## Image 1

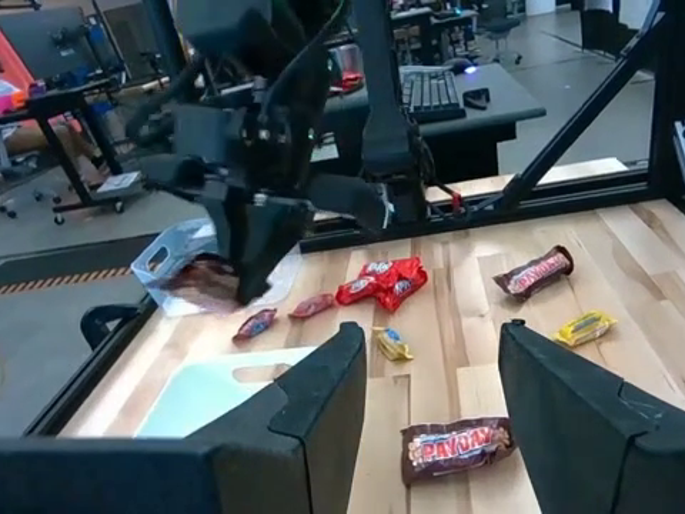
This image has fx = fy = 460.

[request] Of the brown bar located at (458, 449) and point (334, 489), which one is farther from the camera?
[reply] The brown bar located at (458, 449) is the farther one.
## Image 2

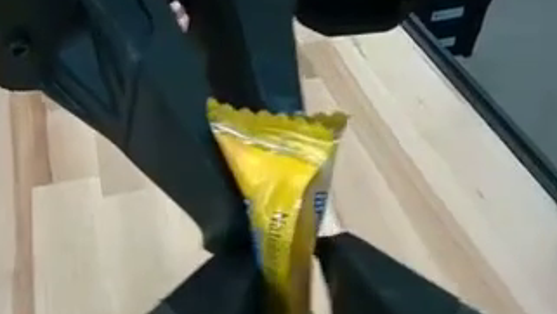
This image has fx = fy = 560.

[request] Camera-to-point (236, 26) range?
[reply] Roughly 4.5 inches from the viewpoint.
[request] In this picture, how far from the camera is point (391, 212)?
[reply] Close to 13.9 inches.
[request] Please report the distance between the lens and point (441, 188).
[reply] The depth is 14.5 inches.
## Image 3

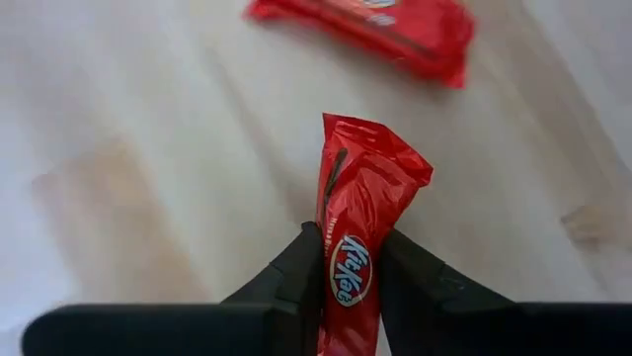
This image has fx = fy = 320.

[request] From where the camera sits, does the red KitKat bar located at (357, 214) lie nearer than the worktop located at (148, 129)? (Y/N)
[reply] Y.
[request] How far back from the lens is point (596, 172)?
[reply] It's about 4.9 inches away.
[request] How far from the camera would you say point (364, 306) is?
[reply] That's 3.4 inches.
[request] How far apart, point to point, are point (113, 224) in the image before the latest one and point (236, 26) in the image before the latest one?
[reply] Roughly 9.7 inches in a straight line.
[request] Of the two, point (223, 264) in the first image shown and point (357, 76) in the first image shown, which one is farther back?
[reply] That's point (357, 76) in the first image shown.
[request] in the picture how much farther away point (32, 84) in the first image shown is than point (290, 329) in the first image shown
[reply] Estimated 124.9 inches.
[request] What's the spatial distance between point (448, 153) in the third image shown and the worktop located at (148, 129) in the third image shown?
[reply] Approximately 4.6 inches.
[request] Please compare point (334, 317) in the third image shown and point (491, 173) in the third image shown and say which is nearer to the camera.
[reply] Point (334, 317) in the third image shown is nearer.
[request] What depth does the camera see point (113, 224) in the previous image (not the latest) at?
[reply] Around 13.1 inches.
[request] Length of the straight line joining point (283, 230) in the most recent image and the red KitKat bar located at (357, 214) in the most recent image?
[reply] Somewhere around 1.7 inches.
